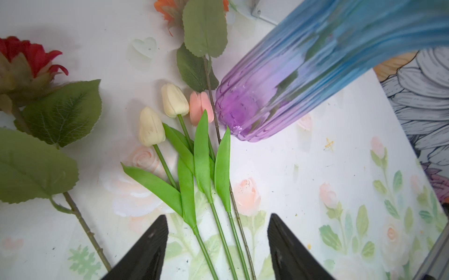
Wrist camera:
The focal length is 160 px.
the red flower at 39,59 vs the vase at 334,38 gripper proximity ... The vase
the green thorny stem at 208,80 horizontal side vs hand ... Left
the green thorny stem at 208,80 approach depth from the jaw tips ... 7.0 in
